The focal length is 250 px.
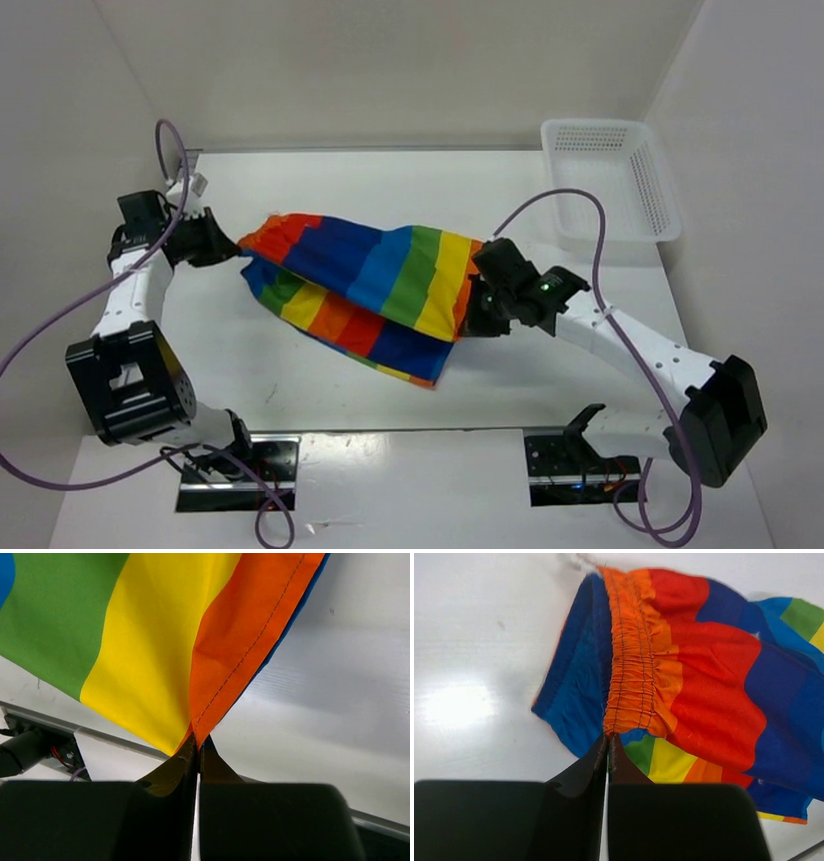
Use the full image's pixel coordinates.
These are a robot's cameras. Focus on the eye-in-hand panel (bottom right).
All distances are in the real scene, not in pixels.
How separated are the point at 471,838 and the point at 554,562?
0.287 m

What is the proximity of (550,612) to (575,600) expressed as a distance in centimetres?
2.8

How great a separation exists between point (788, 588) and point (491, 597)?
0.436 metres

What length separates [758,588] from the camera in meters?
0.373

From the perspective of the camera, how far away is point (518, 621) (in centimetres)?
24.8

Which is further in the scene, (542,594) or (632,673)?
(542,594)

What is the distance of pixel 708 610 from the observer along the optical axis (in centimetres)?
24.3

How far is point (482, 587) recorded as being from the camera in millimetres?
234

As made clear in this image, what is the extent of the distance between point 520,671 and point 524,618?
5.3 cm

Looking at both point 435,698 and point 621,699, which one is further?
point 435,698

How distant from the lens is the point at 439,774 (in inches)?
9.03

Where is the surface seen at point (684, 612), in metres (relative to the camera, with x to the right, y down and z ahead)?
(0.060, -0.089, 0.230)

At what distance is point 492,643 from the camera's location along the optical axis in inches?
9.47

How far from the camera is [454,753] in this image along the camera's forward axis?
233 millimetres

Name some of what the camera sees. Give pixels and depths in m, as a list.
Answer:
- waistband (632, 662): 0.166 m

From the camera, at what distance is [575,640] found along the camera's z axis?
25.9cm

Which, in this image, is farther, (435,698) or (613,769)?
(435,698)

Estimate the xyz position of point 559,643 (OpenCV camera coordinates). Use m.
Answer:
(-0.062, -0.069, 0.263)
